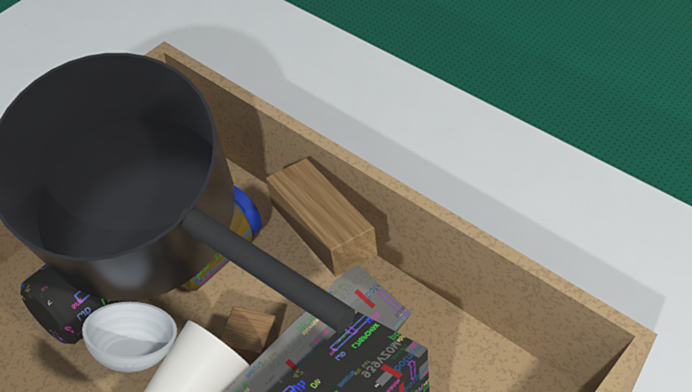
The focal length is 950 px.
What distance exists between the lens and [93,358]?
0.924 metres

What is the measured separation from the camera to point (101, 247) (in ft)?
2.950

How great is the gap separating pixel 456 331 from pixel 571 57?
177.6 centimetres

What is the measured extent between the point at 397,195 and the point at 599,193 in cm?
27.9

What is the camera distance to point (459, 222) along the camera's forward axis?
2.890 ft

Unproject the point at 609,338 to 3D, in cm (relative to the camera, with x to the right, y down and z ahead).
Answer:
(22.9, 12.3, 82.5)

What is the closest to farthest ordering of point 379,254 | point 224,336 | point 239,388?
point 239,388, point 224,336, point 379,254

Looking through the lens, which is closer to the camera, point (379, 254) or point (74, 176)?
point (74, 176)

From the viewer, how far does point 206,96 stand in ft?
3.400

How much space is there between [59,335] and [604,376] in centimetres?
51.2

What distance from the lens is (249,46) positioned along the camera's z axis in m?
1.227

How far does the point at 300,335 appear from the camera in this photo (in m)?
0.843

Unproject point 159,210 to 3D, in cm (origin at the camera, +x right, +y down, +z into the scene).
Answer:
(-17.9, 1.4, 91.2)

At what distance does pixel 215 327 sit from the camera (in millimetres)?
946

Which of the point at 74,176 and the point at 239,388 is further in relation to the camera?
the point at 74,176

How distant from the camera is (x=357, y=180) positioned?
3.082 feet

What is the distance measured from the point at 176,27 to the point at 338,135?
0.959ft

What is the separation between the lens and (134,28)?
49.31 inches

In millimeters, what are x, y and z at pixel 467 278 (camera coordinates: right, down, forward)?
(117, 80, 917)

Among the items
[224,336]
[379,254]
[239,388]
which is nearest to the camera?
[239,388]

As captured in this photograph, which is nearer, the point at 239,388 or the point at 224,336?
the point at 239,388

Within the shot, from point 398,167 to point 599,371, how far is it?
0.339 meters

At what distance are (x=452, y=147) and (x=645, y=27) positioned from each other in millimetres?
1745
